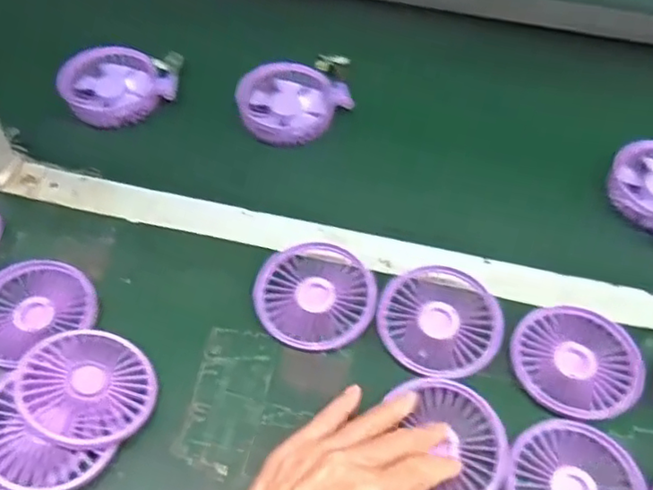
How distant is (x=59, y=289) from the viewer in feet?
1.554

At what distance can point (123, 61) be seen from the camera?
2.078ft

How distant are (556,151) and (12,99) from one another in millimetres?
690

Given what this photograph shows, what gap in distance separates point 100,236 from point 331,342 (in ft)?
0.716

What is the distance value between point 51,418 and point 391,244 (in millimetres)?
296

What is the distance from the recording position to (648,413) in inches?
17.50

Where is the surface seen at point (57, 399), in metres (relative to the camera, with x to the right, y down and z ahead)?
(-0.175, 0.100, 0.402)

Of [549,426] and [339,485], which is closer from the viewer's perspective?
[339,485]

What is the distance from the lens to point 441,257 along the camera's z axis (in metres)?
0.526

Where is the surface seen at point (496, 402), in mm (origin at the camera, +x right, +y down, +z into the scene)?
(119, 110, 435)

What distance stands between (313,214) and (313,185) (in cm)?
4.2

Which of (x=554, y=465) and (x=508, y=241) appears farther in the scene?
(x=508, y=241)

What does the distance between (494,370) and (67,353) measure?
30.0cm

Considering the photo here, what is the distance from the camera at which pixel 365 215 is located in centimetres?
94.6

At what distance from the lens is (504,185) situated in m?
0.916

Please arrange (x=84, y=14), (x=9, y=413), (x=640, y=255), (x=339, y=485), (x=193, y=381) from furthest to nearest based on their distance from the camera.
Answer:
(x=640, y=255), (x=84, y=14), (x=193, y=381), (x=9, y=413), (x=339, y=485)

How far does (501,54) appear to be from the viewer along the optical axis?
0.931 m

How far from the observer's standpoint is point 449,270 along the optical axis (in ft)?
1.596

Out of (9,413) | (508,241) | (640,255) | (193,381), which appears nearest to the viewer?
(9,413)

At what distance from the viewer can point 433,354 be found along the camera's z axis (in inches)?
17.95

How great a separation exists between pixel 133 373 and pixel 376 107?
1.995ft

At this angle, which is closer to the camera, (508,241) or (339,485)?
(339,485)

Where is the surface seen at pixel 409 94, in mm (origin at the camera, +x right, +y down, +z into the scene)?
(120, -217, 926)
